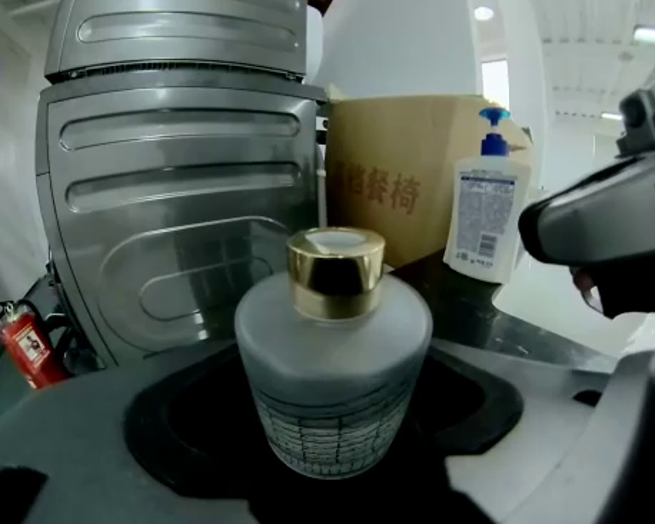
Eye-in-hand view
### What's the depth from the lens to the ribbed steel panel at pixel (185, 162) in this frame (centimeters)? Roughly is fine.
About 28 cm

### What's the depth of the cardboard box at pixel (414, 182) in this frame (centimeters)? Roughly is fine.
About 45 cm

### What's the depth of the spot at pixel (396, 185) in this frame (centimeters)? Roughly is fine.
About 49 cm

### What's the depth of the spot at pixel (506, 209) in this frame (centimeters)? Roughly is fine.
About 19 cm

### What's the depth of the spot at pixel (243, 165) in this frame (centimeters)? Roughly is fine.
About 34 cm

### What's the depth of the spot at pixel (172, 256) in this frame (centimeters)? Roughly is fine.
About 32 cm

